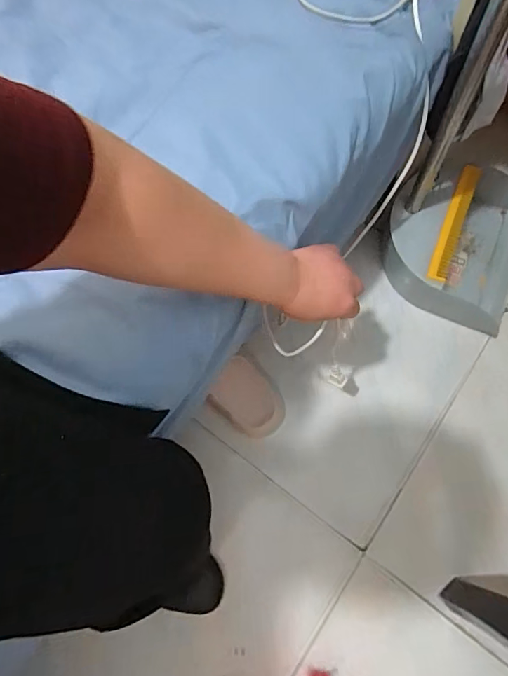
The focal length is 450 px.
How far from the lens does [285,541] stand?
2.494ft

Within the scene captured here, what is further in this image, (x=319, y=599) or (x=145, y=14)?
(x=319, y=599)

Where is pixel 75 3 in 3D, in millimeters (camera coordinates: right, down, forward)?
(-220, -414, 529)

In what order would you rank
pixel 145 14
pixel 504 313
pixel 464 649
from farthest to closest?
pixel 504 313
pixel 464 649
pixel 145 14

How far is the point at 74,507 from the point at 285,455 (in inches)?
15.80

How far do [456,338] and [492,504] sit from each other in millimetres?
284

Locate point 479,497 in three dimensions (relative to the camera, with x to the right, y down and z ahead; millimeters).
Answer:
(376, 262, 747)

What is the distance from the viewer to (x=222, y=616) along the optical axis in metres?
0.736

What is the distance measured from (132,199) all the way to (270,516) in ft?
2.115

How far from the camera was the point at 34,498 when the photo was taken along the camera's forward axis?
450mm

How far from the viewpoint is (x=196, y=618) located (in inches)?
28.84

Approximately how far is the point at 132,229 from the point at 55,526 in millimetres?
327

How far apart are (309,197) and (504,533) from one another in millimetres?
640

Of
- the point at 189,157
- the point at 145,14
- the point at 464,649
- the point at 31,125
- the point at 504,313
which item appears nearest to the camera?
the point at 31,125

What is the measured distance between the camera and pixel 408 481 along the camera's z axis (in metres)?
0.765

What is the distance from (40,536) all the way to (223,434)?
14.37 inches

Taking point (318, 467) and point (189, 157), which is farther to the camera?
point (318, 467)

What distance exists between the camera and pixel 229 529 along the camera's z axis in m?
0.774

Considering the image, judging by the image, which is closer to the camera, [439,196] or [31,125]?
[31,125]

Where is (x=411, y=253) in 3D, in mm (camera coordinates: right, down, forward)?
(270, -146, 734)

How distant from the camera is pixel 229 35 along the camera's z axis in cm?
48.6

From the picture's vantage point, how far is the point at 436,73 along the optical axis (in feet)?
1.656

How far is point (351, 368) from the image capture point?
0.805 metres
